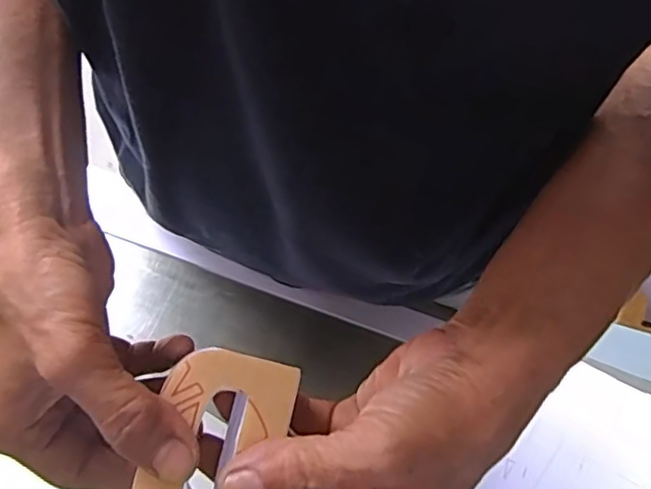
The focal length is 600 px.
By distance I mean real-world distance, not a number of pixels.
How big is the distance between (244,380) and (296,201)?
87 millimetres

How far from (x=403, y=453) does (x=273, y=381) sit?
58mm

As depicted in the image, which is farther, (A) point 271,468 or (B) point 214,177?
(B) point 214,177

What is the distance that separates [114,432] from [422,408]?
11.7cm

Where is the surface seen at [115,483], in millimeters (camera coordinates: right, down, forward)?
(-95, 106, 269)

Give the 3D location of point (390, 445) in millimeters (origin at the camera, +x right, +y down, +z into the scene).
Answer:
(23, 73, 234)

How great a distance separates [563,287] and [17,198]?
0.23 metres

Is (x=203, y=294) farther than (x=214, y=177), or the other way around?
(x=203, y=294)

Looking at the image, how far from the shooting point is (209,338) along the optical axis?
491 millimetres

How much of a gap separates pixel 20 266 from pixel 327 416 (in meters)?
0.17

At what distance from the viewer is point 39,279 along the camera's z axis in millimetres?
223

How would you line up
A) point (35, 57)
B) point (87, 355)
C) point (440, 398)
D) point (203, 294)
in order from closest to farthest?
point (87, 355), point (440, 398), point (35, 57), point (203, 294)

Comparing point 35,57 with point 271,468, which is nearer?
point 271,468

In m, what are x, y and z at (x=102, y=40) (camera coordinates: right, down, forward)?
(-0.111, -0.102, 0.281)

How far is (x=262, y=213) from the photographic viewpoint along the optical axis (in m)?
0.31

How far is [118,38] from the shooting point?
23.8 centimetres

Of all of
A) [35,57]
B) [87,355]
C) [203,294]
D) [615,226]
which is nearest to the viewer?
[87,355]

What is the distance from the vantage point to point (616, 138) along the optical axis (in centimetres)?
31.8

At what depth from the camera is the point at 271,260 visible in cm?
36.2

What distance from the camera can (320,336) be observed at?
0.56 m

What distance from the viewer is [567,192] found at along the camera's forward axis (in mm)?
318

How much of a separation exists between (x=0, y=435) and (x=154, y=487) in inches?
2.62

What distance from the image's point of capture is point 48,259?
22.9cm
